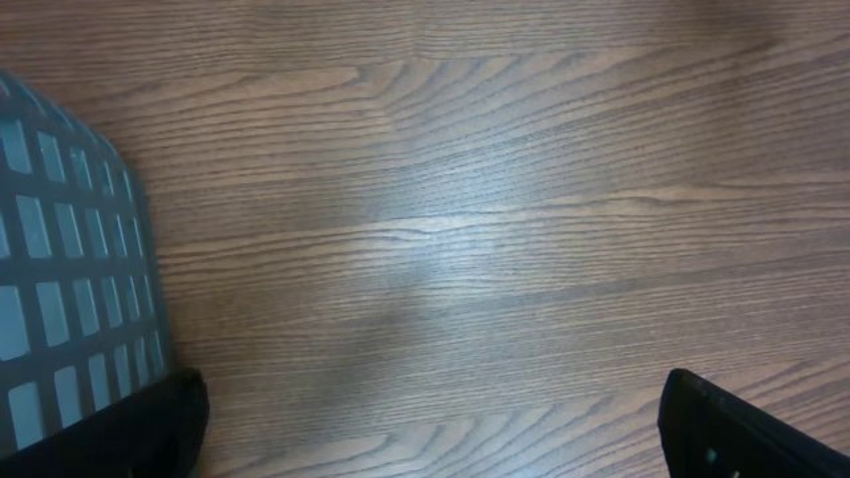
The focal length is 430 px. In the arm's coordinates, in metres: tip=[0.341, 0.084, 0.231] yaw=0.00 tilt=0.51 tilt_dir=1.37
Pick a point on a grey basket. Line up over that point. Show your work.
Grey basket: at (84, 323)
Going straight down, the gripper lands at: (390, 298)
Gap right in the picture ~ -0.146 m
Gap up in the picture ~ -0.001 m
Picture right, in the arm's axes = (cos(yaw), sin(yaw)) = (cos(0.00), sin(0.00)) = (1.000, 0.000)
Picture up, in the arm's axes = (-sin(yaw), cos(yaw)) = (0.000, 1.000)
Move = gap right * picture right + gap up * picture up = -0.146 * (1.000, 0.000) + (-0.001) * (0.000, 1.000) = (-0.146, -0.001) m
New position = tip + move = (0.341, 0.084) + (-0.146, -0.001) = (0.195, 0.083) m
Length of the move = sqrt((-0.146)**2 + (-0.001)**2) = 0.146 m
Lined up before the move (within 0.02 m)? 0.146 >= 0.02, so no
